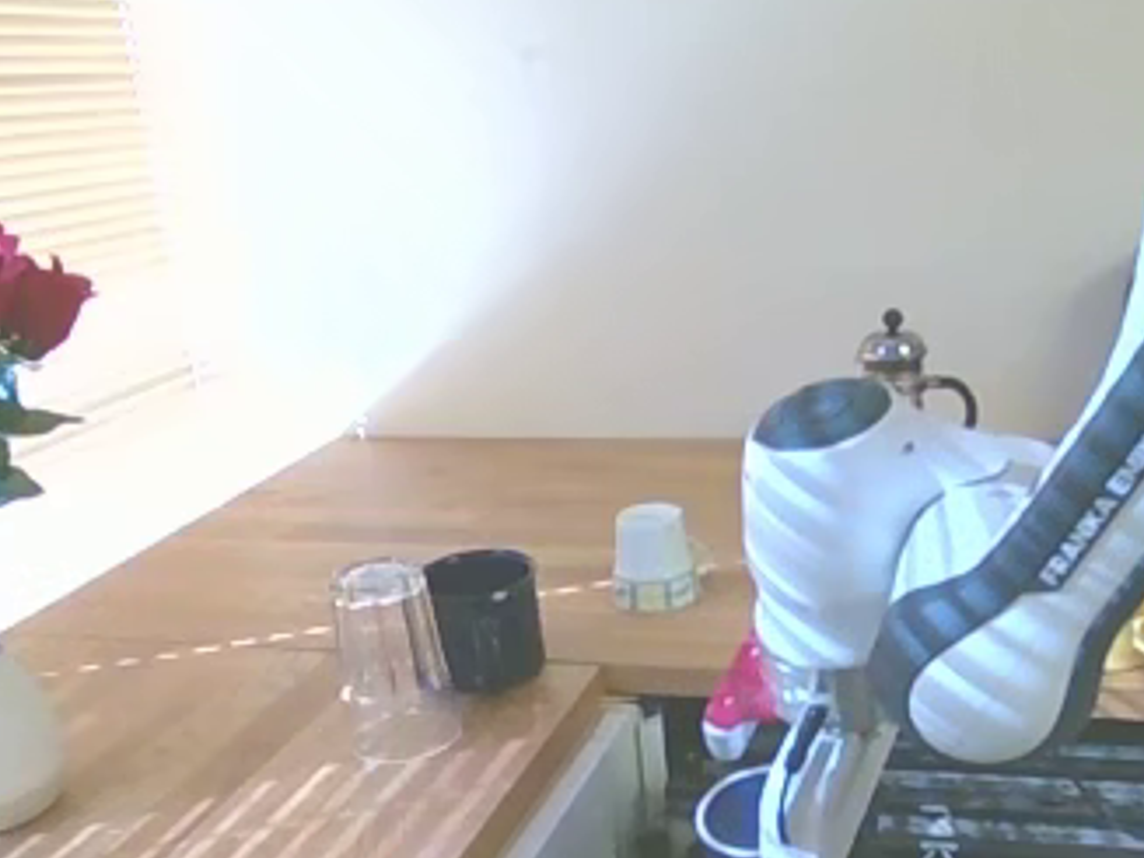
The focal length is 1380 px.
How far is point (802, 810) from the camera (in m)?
0.72
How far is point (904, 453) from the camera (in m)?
0.66
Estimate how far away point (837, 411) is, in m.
0.67
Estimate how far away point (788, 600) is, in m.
0.69
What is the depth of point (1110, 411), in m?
0.55
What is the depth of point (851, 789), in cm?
78.4
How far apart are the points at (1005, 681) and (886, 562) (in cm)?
11.8
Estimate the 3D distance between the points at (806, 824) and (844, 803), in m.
0.06
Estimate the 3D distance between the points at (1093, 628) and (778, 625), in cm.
17.9
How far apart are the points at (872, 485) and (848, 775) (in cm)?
18.9
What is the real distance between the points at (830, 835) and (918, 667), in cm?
18.2
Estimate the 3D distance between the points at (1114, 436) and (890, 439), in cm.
13.7
